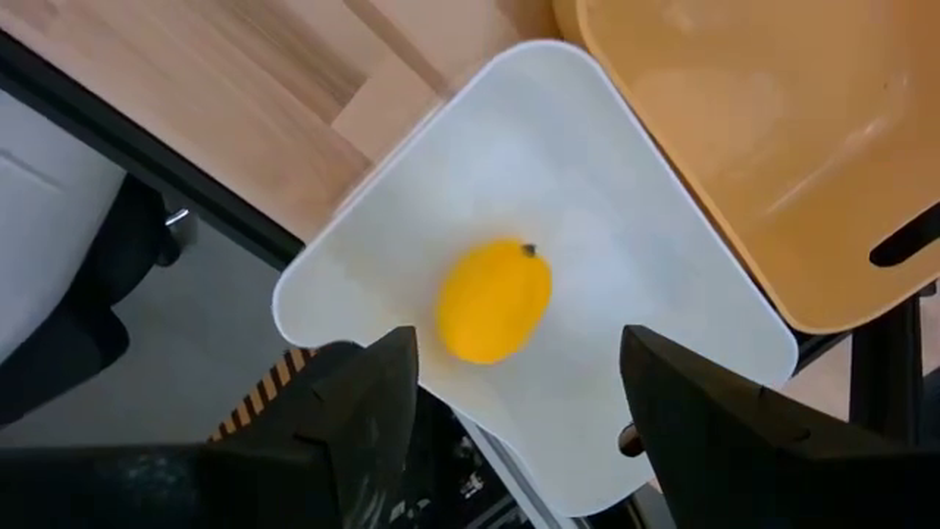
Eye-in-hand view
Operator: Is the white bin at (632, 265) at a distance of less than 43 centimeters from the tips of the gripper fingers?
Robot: yes
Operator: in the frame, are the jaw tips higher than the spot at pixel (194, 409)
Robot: yes
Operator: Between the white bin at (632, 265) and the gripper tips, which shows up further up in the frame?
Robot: the white bin at (632, 265)
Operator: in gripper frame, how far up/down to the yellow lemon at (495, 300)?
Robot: down by 38 millimeters
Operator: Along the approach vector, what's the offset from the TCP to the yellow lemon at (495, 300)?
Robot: 109 millimeters
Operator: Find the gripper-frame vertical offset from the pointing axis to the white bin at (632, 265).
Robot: down by 37 millimeters
